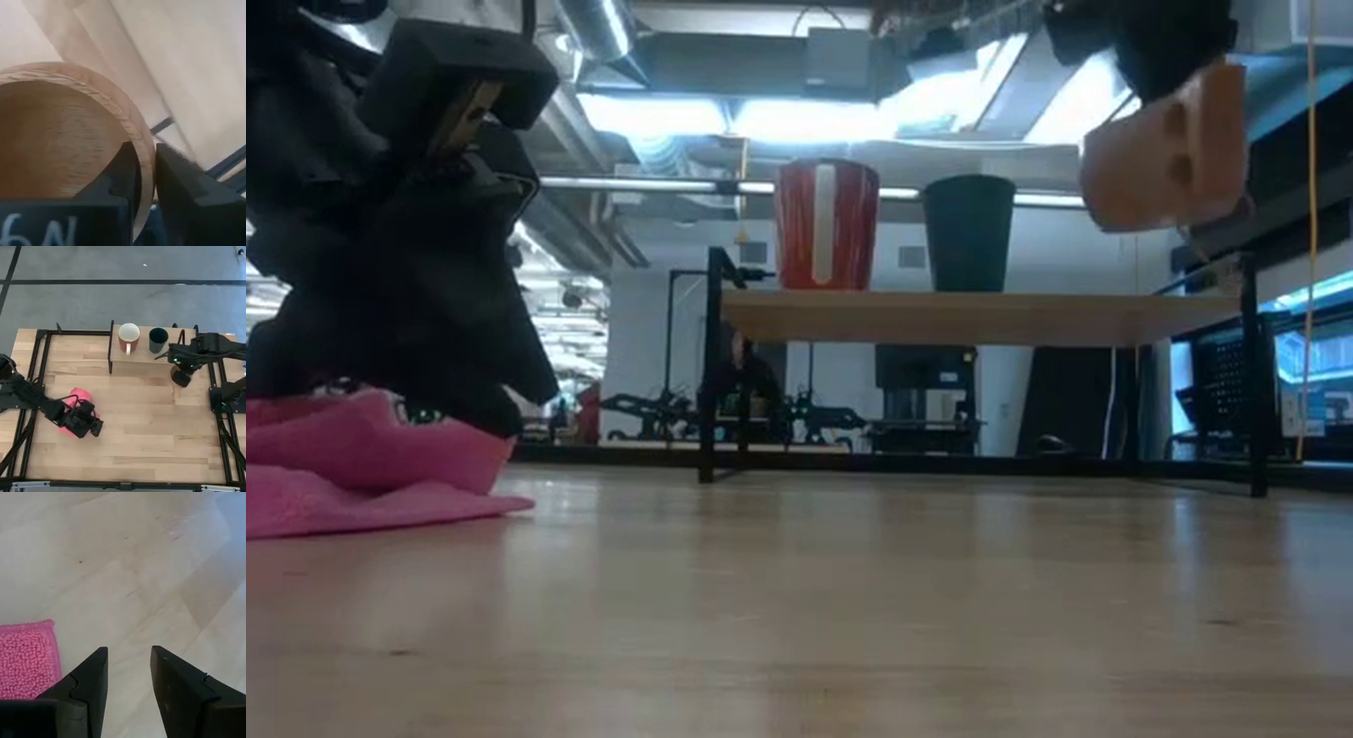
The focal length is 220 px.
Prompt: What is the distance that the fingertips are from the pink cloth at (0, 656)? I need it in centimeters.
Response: 5.9 cm

